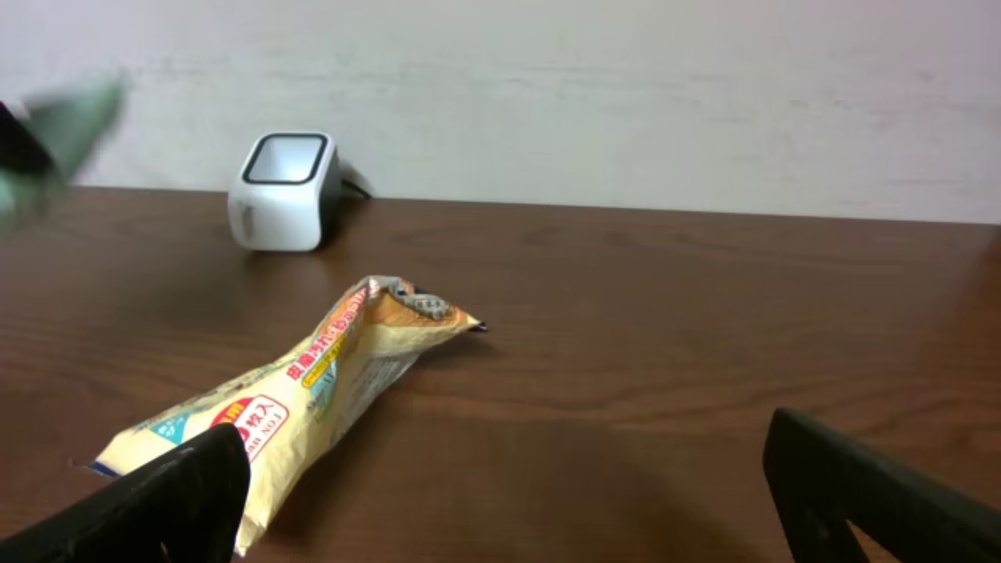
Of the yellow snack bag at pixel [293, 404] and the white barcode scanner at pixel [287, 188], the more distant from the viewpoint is the white barcode scanner.
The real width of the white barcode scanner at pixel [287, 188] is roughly 10.1cm.
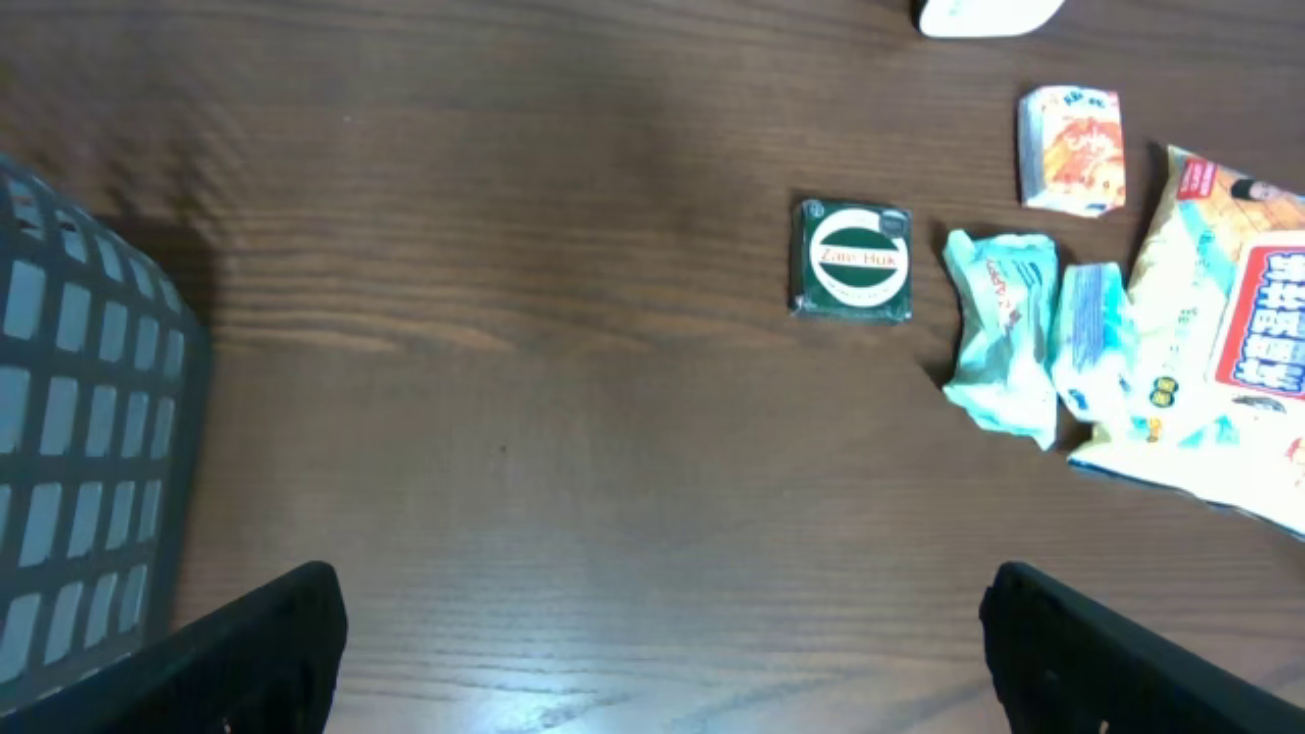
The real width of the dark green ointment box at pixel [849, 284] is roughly 6.5cm.
